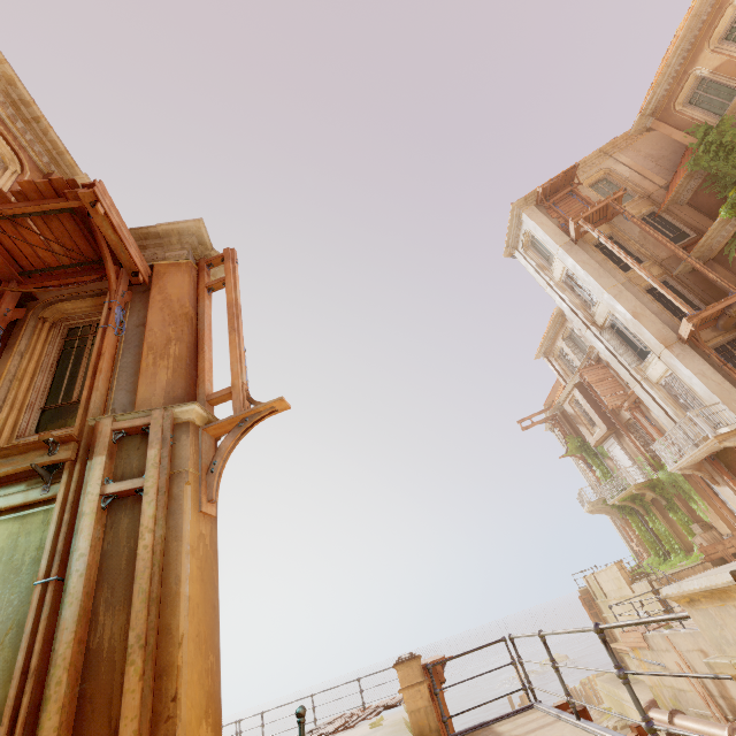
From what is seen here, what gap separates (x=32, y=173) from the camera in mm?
8555

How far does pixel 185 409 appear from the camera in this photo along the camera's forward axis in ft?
16.6

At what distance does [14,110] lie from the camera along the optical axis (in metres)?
8.30

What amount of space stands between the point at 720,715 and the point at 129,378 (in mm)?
17695

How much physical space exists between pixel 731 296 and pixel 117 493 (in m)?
19.7

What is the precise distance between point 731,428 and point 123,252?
65.9 ft

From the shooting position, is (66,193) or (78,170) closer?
(66,193)

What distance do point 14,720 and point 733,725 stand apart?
1597 cm

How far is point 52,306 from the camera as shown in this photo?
7.05 meters

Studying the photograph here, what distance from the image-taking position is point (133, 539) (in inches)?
161

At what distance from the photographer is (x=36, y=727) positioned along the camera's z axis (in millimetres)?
3143

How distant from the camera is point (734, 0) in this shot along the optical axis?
1471cm

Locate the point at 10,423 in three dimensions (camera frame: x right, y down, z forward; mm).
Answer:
(-5363, 838, 5527)

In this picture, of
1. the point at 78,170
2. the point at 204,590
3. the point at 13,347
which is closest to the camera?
the point at 204,590

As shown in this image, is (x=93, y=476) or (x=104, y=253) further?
(x=104, y=253)

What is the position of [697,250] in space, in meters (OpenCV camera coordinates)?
(13.72, -4.91, 15.33)

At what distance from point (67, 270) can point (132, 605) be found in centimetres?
667

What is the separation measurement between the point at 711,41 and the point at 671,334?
12.6 metres

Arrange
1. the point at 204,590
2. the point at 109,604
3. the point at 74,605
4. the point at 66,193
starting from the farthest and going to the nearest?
the point at 66,193, the point at 204,590, the point at 109,604, the point at 74,605

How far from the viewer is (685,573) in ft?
57.1

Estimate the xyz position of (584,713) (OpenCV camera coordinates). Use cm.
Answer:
(321, 512, 546)

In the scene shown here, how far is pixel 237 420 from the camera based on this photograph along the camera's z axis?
5.30 m

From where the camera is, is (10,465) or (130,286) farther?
(130,286)
